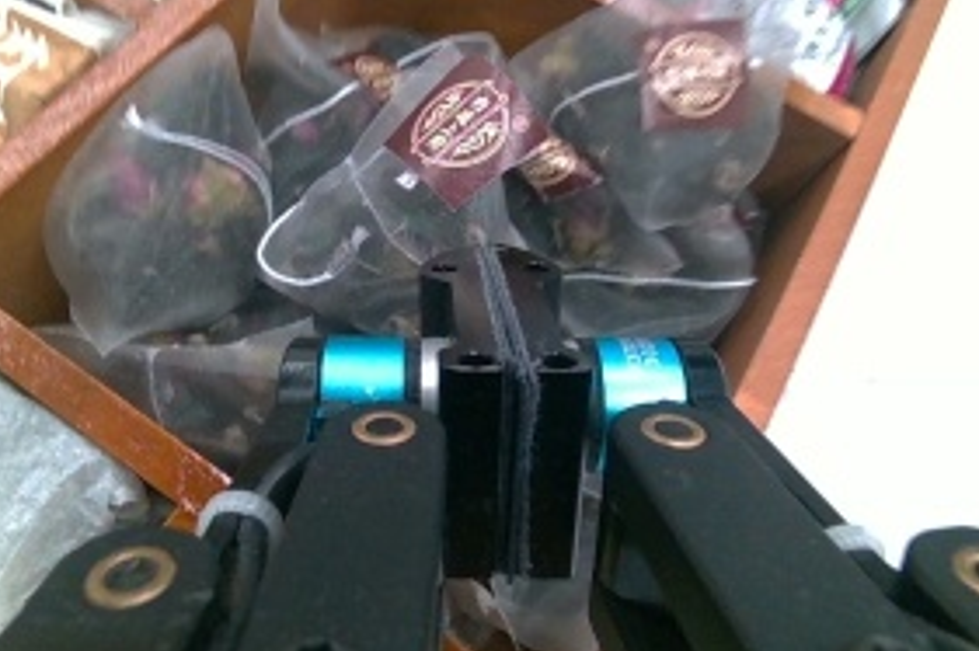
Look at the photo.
Q: Ignoring the half of the frame that the tea bag located at [158, 203] is in, which half remains to look at, left or right?
A: right
Q: Going by the picture, should the tea bag located at [158, 203] be shifted right or left to make it more off-centre?
A: left
